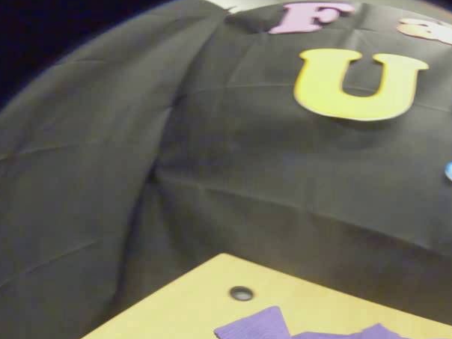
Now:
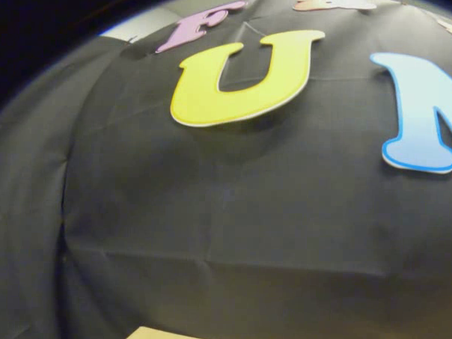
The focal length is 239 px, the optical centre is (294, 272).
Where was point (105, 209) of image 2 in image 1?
[212, 154]
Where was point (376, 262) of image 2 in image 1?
[425, 240]
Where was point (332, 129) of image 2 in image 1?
[419, 144]
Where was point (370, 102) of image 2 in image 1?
[446, 130]
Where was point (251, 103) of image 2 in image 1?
[365, 109]
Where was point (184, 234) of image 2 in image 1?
[291, 189]
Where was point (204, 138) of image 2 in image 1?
[322, 123]
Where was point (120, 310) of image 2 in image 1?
[199, 239]
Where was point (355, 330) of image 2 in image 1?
[396, 286]
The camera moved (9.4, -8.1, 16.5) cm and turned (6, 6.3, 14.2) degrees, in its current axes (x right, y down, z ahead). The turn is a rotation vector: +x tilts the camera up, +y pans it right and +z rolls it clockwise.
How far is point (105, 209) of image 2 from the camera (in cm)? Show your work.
In image 1: (212, 154)
Lens distortion: too large to triangulate
Depth ≈ 47.7 cm
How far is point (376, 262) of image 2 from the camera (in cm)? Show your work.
In image 1: (425, 240)
Lens distortion: too large to triangulate
Depth ≈ 38.3 cm
